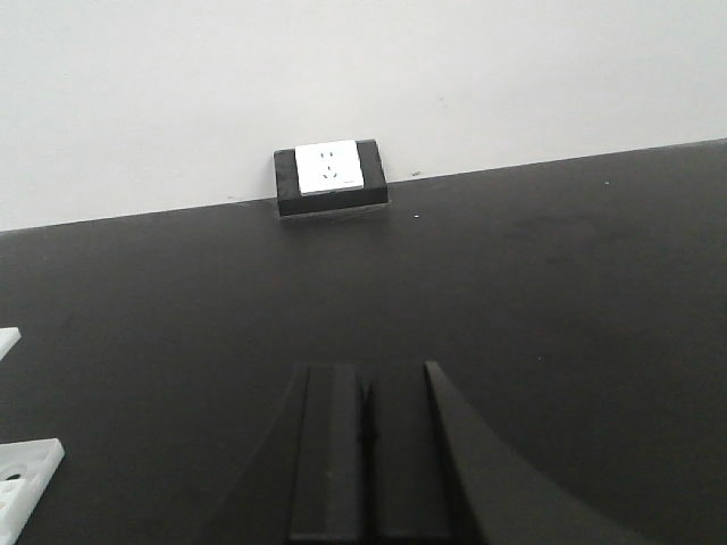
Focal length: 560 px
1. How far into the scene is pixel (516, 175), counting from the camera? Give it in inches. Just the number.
27.3
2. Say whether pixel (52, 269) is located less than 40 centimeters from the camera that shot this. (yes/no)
No.
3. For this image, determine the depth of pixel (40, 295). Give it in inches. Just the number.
22.0
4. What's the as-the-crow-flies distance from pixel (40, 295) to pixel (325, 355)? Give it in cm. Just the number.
32.0
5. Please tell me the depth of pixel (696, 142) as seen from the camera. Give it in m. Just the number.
0.869
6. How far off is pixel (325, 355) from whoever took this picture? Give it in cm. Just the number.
42.7
